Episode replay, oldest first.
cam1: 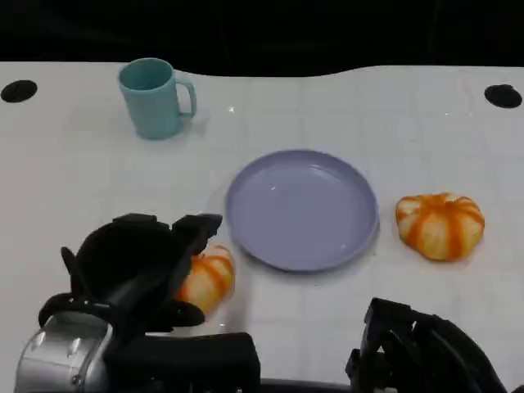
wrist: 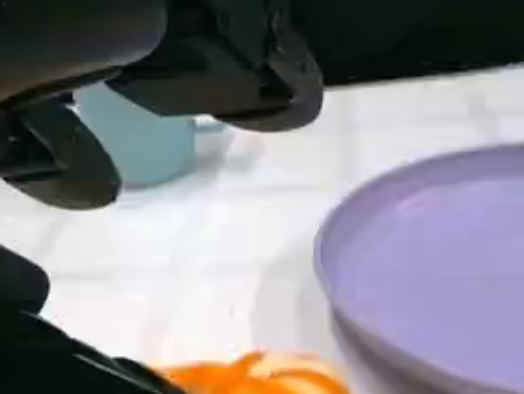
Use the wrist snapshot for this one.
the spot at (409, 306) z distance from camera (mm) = 328
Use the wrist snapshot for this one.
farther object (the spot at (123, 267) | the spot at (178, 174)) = spot at (178, 174)
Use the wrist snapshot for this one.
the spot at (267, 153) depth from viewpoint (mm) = 512
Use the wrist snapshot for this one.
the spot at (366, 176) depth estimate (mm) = 460
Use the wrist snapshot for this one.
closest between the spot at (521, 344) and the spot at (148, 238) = spot at (521, 344)
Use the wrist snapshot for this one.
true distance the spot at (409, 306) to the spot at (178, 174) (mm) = 215
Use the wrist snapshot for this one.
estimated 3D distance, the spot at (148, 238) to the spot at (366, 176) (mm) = 138
